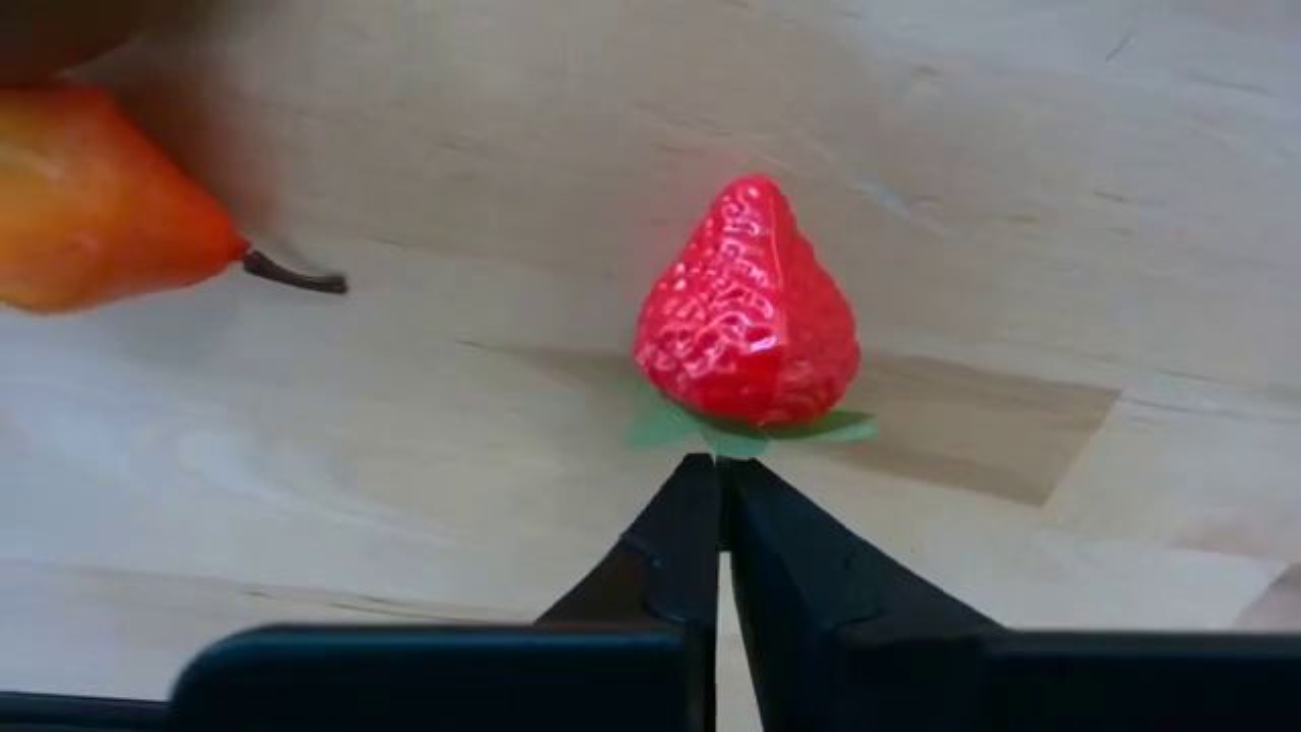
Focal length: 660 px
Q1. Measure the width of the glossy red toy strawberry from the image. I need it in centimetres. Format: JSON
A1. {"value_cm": 3.2}

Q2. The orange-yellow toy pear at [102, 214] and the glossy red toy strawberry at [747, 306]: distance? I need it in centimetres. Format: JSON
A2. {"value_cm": 8.3}

